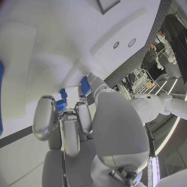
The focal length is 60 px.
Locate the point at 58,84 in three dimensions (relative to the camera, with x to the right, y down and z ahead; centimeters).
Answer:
(-6.5, -1.5, 11.1)

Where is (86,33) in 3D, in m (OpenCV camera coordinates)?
(-0.009, -0.059, 0.067)

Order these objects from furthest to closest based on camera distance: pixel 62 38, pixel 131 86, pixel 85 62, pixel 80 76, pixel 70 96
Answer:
pixel 131 86
pixel 70 96
pixel 80 76
pixel 85 62
pixel 62 38

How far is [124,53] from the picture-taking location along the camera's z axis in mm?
152

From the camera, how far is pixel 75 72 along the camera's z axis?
11.6cm

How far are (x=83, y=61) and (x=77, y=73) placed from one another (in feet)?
0.085

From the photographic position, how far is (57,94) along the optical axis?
13.6cm

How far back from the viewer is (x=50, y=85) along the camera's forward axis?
9.9 centimetres

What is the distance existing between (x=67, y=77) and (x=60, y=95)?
0.182 ft

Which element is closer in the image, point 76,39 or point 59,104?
point 76,39

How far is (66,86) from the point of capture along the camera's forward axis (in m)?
0.134

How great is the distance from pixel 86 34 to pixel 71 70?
0.055m

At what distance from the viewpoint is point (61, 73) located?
0.320ft

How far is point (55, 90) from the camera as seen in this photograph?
121 millimetres

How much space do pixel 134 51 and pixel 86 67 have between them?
0.175 m

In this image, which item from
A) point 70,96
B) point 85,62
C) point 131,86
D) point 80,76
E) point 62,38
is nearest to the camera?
point 62,38

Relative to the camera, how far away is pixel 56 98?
0.472 feet

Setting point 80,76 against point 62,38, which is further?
point 80,76

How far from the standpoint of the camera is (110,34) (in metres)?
0.081

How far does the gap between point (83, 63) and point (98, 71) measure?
59 mm

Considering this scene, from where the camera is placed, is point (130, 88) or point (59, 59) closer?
point (59, 59)

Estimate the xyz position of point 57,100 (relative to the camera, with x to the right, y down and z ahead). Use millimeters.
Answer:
(-93, 12, 153)

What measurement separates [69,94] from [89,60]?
102mm
